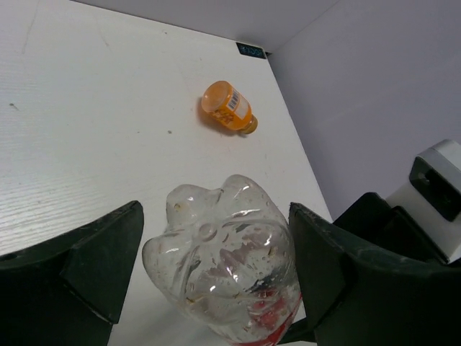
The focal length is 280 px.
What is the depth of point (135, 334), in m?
0.330
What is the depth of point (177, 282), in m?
0.121
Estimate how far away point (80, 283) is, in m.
0.088
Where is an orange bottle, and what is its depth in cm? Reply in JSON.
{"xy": [223, 102], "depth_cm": 47.7}
